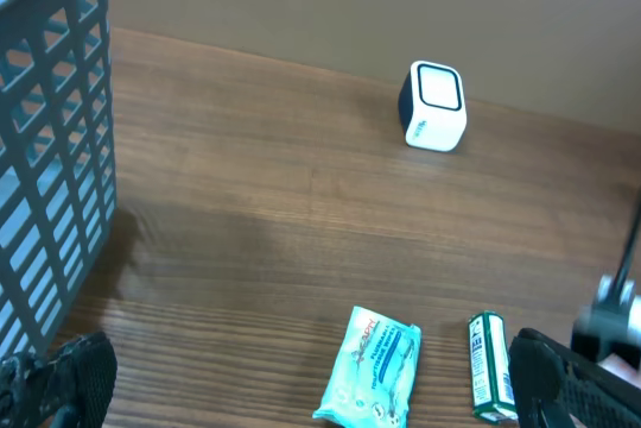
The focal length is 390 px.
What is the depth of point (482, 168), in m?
0.615
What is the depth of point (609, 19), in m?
0.649
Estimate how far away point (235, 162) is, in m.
0.497
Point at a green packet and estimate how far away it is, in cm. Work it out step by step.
Location: (367, 394)
Endpoints: (335, 361), (412, 388)
Size in the image = sqrt((412 - 335)^2 + (388 - 361)^2) = 82 px
Actual size ≈ 7.2 cm
Distance = focal length * actual size / size in the image = 390 * 7.2 / 82 = 34.2 cm
